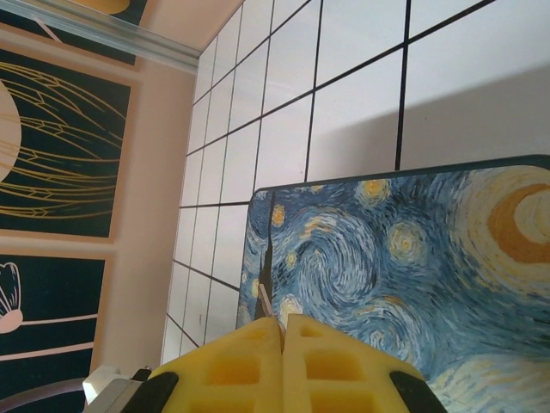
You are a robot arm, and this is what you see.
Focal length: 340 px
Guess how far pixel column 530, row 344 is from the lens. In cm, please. About 8.1 cm
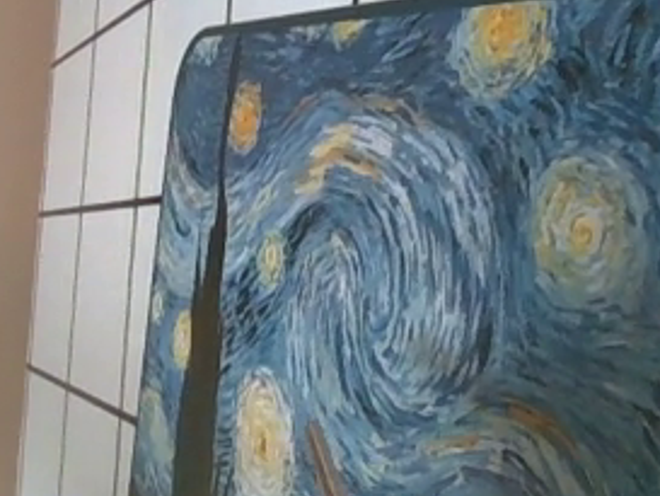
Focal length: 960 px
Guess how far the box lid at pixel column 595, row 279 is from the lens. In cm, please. About 9.1 cm
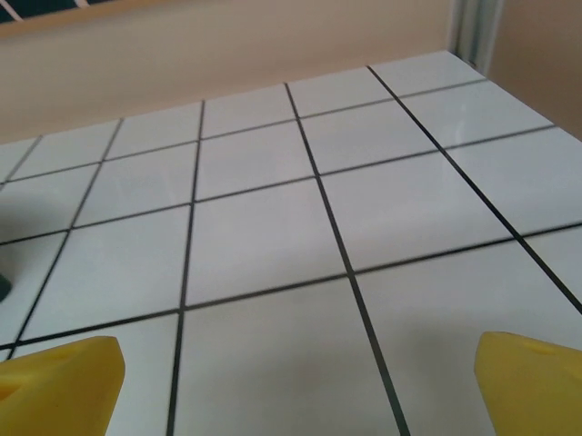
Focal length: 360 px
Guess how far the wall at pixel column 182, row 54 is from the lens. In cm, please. About 42.6 cm
